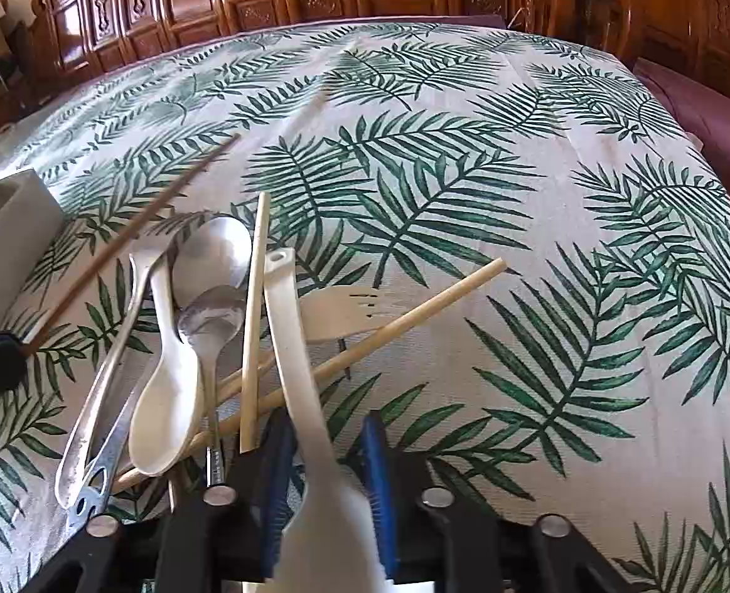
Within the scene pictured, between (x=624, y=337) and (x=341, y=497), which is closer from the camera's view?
(x=341, y=497)

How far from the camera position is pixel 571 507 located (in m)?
0.10

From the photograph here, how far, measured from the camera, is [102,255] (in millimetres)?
203

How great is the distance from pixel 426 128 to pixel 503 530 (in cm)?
24.2

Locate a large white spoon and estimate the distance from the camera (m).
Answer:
(323,563), 0.097 m

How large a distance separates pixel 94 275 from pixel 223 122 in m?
0.17

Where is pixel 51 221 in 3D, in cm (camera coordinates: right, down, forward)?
(-23.7, -6.5, 22.1)

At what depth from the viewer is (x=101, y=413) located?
0.445 ft

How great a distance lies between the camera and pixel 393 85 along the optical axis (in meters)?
0.30

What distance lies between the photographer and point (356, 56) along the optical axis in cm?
36.0

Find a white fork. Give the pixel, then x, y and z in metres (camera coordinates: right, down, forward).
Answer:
[343,309], at (-0.008, 0.005, 0.137)

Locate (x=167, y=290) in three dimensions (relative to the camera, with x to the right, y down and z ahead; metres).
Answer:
(-0.089, -0.004, 0.160)

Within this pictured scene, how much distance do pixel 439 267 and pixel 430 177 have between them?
0.07 meters

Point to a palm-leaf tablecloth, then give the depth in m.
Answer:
(518, 218), 0.186 m

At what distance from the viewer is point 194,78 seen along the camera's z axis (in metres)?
0.40

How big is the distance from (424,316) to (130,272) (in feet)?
0.53

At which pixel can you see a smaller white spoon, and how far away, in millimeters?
[167, 406], 116 millimeters

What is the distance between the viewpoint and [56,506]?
10.9 cm

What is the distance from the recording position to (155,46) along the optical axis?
42.60 inches

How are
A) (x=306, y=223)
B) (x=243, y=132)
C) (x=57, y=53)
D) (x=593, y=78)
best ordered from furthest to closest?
(x=57, y=53)
(x=593, y=78)
(x=243, y=132)
(x=306, y=223)

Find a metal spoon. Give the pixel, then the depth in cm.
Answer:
[214,255], 17.4 cm

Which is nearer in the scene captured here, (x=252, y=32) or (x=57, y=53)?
(x=252, y=32)
